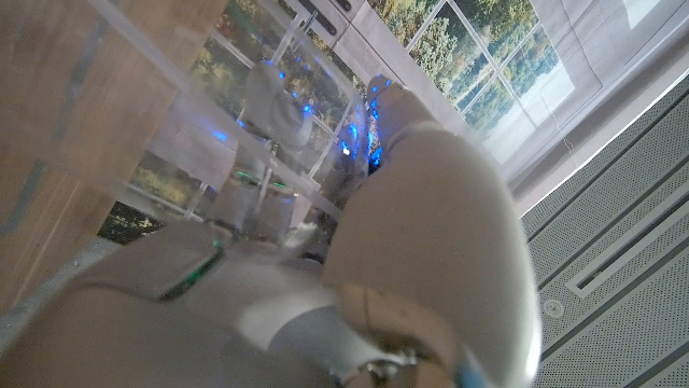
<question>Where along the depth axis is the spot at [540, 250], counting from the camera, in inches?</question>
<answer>about 46.6 inches</answer>
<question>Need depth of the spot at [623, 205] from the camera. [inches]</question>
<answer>about 41.3 inches</answer>
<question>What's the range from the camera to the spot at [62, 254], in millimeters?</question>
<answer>about 435 millimeters</answer>
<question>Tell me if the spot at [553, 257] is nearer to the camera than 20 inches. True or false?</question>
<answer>false</answer>
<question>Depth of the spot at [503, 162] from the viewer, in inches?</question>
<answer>about 25.8 inches</answer>
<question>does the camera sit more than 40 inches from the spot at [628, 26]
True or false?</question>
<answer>false</answer>
